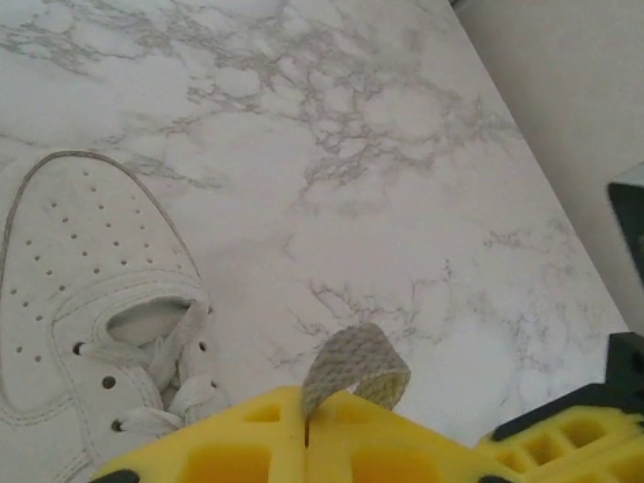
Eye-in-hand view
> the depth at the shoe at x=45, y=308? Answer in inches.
It's 6.2 inches away.
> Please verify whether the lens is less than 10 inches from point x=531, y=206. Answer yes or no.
no
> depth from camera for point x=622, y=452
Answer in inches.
Maybe 5.2 inches.
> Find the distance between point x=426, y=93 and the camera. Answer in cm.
The depth is 51.6 centimeters.
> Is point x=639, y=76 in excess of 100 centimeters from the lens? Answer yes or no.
no
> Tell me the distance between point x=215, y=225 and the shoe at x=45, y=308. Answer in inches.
roughly 5.3 inches
